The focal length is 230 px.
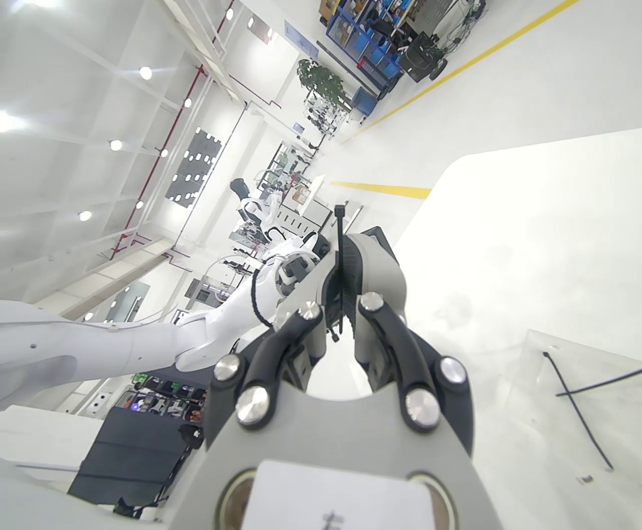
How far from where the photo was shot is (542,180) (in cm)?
37.0

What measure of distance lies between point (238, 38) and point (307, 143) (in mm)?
2661

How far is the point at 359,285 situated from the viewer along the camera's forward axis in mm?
110

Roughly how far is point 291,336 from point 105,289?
24.281 ft

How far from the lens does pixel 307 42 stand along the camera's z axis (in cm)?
414.9

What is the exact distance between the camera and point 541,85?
1.38m

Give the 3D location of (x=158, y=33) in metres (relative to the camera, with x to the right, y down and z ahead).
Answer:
(-3.443, -4.070, 4.220)

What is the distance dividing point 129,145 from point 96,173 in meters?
0.88

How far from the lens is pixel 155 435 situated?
11.719ft

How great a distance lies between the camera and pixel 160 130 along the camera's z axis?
5.50 meters

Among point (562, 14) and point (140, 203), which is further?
point (140, 203)

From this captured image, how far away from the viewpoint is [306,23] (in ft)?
12.55

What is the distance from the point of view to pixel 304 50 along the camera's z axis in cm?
435.6

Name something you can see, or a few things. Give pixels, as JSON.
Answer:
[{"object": "clear sheet", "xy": [560, 351]}, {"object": "black zip tie", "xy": [340, 282]}]

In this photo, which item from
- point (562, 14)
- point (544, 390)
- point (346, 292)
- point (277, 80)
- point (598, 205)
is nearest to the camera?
point (346, 292)

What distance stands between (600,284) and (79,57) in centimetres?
597.9

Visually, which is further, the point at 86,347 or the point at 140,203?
the point at 140,203

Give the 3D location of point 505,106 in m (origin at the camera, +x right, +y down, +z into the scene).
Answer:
(1.151, -0.984, 1.555)
